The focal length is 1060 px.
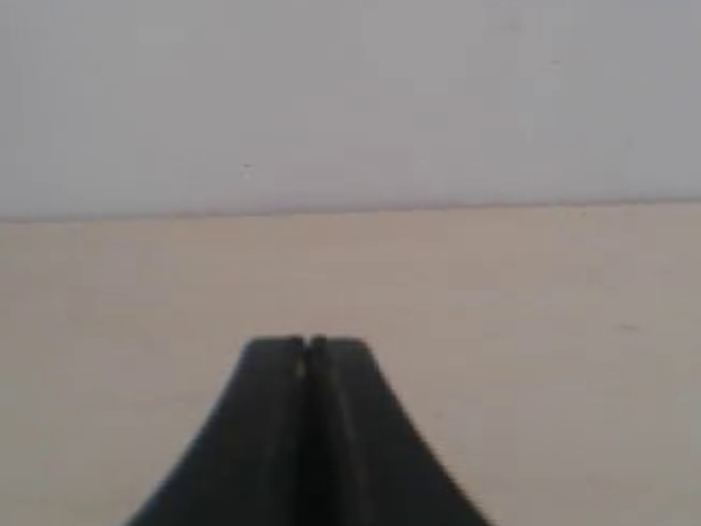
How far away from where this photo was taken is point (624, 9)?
0.65 metres

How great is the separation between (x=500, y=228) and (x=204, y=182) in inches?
7.80

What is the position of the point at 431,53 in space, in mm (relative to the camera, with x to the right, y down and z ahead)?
(51, -132, 661)

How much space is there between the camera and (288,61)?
66.1cm

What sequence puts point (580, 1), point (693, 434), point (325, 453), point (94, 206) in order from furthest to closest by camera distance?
point (94, 206) → point (580, 1) → point (693, 434) → point (325, 453)

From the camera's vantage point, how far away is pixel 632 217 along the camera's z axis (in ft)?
2.34

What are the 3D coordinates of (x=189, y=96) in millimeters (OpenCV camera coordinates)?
(-104, -107, 673)

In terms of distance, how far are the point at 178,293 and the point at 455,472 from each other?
8.51 inches

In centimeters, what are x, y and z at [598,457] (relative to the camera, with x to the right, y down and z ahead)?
(10.9, 8.4, 49.0)

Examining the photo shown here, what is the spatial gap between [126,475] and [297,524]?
399 mm

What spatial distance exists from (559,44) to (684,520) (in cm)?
31.4

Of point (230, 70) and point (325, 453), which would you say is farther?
point (230, 70)

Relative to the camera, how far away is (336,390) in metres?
0.10

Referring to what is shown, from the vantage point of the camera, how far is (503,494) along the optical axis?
46.8cm

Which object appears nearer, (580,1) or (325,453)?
(325,453)

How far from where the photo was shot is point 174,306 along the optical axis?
23.95 inches

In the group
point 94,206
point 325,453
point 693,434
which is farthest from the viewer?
point 94,206

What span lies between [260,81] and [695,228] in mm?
294

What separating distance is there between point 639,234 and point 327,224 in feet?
0.65

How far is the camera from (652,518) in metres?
0.46

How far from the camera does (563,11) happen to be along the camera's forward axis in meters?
0.65

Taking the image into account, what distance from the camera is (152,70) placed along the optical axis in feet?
2.17

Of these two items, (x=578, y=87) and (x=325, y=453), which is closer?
(x=325, y=453)
